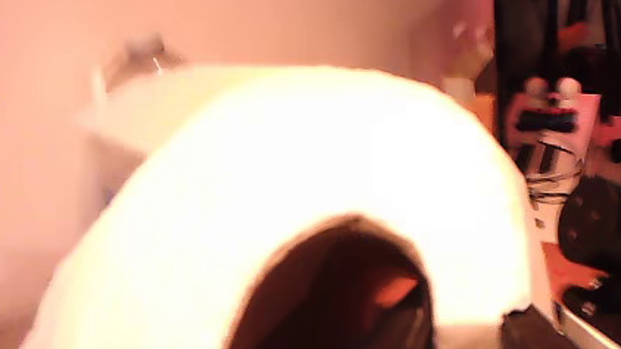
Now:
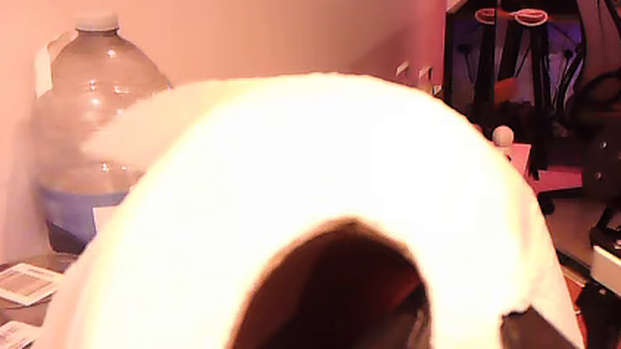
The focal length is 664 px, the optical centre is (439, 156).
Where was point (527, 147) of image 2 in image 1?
[596, 98]
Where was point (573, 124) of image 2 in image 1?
out of view
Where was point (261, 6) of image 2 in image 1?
out of view
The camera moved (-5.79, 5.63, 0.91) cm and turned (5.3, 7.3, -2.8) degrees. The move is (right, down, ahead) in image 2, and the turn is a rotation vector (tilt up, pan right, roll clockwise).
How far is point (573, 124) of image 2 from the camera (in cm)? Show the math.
In image 1: out of view, so can't triangulate
Depth: about 228.4 cm
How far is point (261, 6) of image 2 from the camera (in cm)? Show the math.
In image 1: out of view, so can't triangulate
Depth: about 110.7 cm
